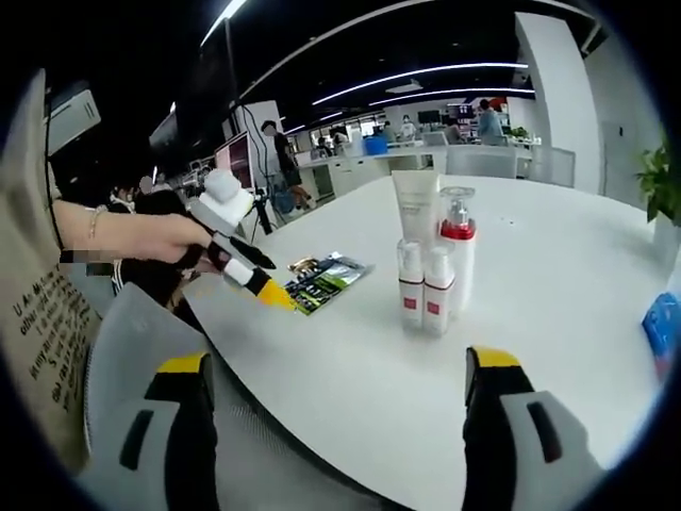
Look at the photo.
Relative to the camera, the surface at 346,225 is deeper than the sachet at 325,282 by 245mm.
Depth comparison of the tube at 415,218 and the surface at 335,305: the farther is the surface at 335,305.
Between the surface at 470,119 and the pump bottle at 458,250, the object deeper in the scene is the surface at 470,119.
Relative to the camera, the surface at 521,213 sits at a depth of 466mm.
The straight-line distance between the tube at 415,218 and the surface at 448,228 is 41mm.
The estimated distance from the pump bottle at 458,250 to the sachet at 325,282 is 252mm.
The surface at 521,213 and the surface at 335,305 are 568mm apart.
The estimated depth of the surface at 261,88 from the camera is 3336mm.
